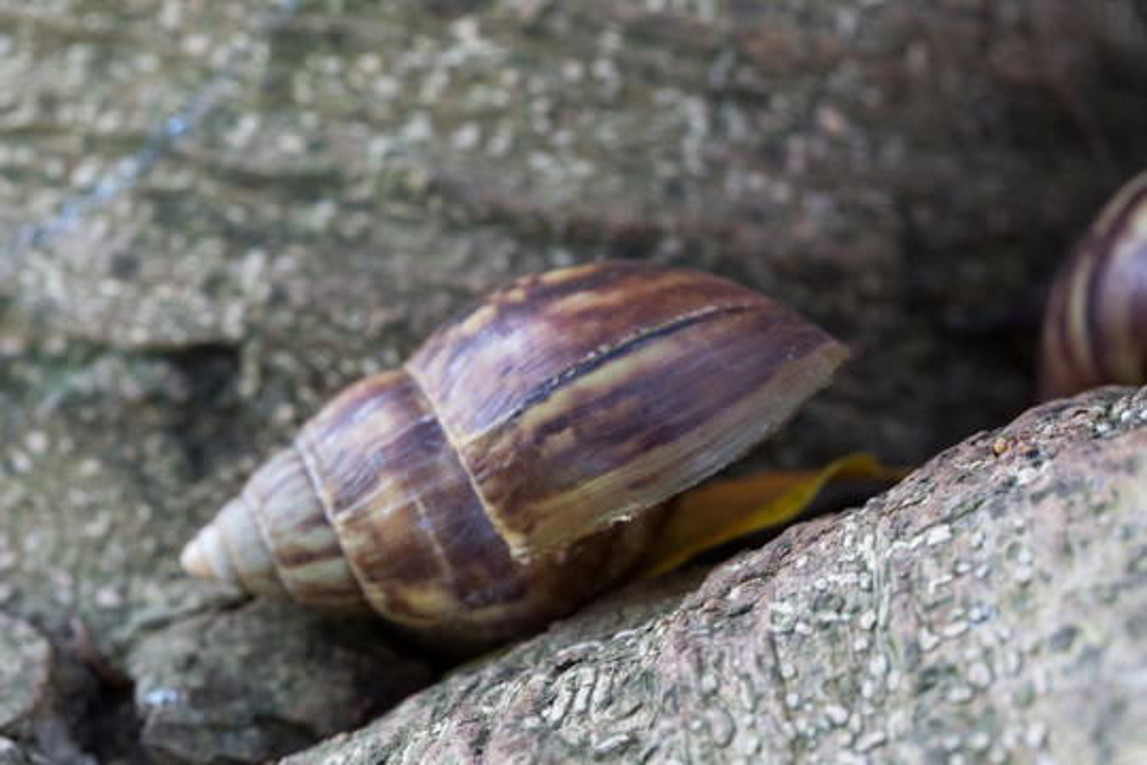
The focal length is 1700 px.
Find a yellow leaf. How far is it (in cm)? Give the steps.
Position in the image: (748, 508)
Edge pixels: (646, 553), (903, 470)
Size in pixels = √((903 − 646)² + (553 − 470)²) = 270 px
True size ≈ 3.0 cm
Depth = focal length × true size ÷ size in pixels = 1700 × 3.0 ÷ 270 = 18.9 cm
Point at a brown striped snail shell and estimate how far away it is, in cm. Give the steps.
Position in the image: (519, 453)
Edge pixels: (200, 574), (812, 326)
Size in pixels = √((812 − 200)² + (574 − 326)²) = 660 px
True size ≈ 6.6 cm
Depth = focal length × true size ÷ size in pixels = 1700 × 6.6 ÷ 660 = 17.0 cm
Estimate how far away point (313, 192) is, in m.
0.206
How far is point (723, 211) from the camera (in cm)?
21.1
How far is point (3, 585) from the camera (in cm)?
19.2
